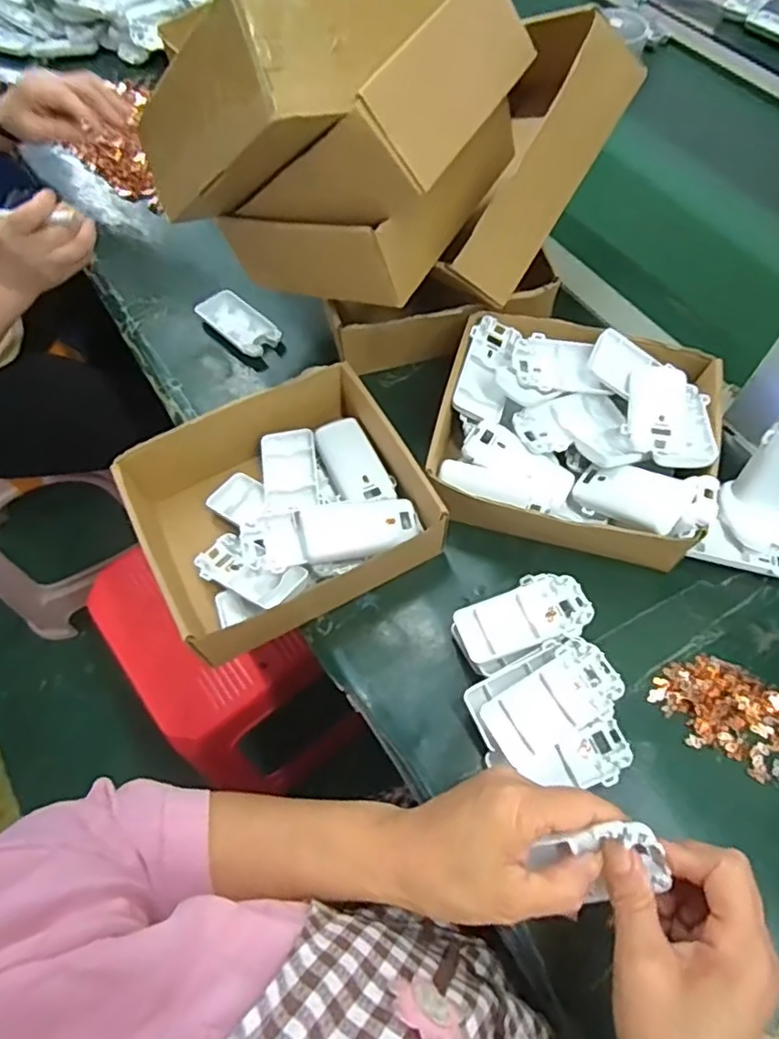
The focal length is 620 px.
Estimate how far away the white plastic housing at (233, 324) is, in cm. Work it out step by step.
Edges: (209, 297), (275, 349)
Actual size ≈ 8.6 cm
Size in the image = √((275 − 209)² + (349 − 297)²) = 84 px
Depth = focal length × actual size / size in the image = 620 × 8.6 / 84 = 63.5 cm
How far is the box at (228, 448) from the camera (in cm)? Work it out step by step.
Edges: (150, 569), (407, 448)
Actual size ≈ 23.1 cm
Size in the image = √((407 − 150)² + (569 − 448)²) = 284 px
Depth = focal length × actual size / size in the image = 620 × 23.1 / 284 = 50.4 cm
